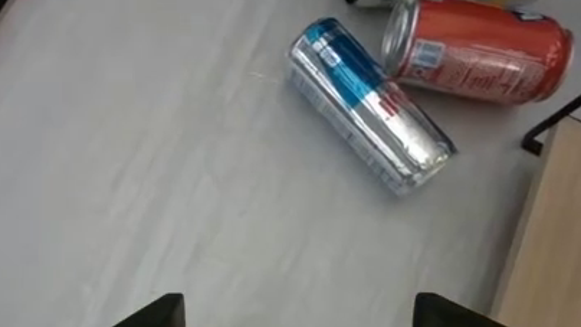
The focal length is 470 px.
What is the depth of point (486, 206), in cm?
35.0
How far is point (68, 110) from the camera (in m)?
0.34
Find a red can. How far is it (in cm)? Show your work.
Location: (468, 48)
Opposite edges: (386, 31), (566, 68)
Apparent span = sqrt((566 - 386)^2 + (68 - 31)^2) = 184 px
True span ≈ 12.7 cm
Depth = focal length * true span / apparent span = 470 * 12.7 / 184 = 32.4 cm
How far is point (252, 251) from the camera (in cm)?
32.3
